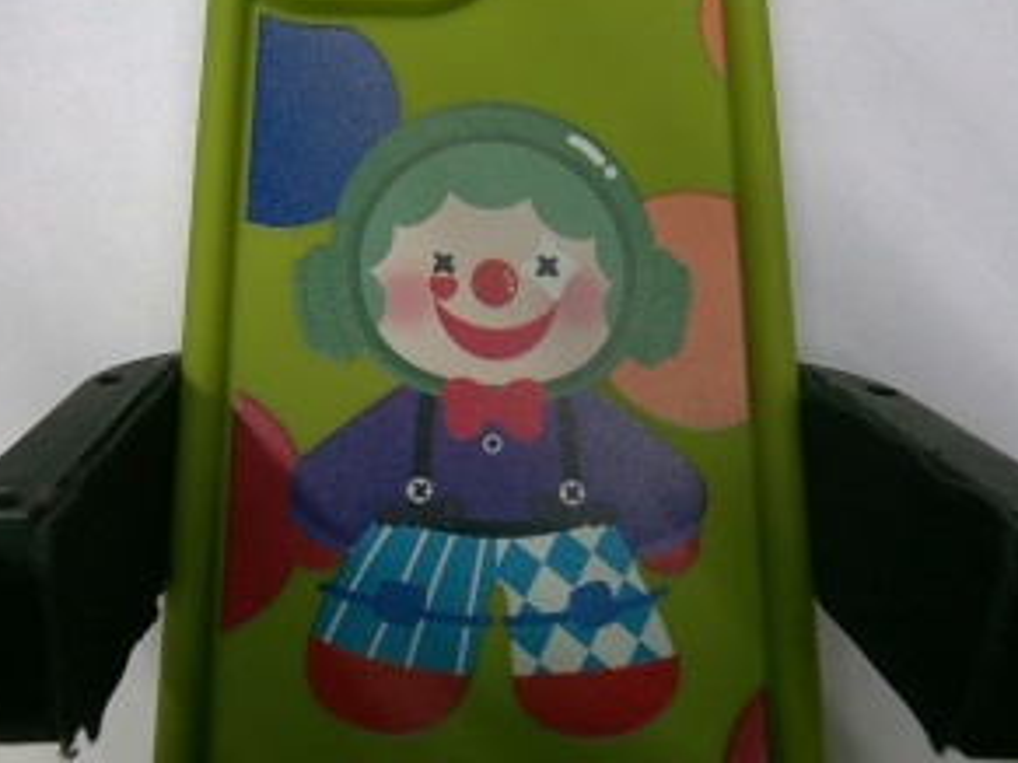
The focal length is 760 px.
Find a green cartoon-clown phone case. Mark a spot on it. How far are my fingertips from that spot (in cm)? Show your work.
Where the fingertips would meet: pixel (465, 401), depth ~ 11.2 cm
Green cartoon-clown phone case: pixel (491, 565), depth ~ 7.7 cm
Ahead = object depth - fingertip depth = 7.7 - 11.2 = -3.5 cm
Right of the fingertips ~ 0.0 cm
Down from the fingertips ~ 1.4 cm
Straight-line distance = sqrt(ahead**2 + right**2 + down**2) = sqrt((-3.5)**2 + 0.0**2 + 1.4**2) = 3.8 cm
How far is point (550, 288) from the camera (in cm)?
8.2
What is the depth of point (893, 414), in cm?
7.0
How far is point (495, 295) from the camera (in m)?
0.082
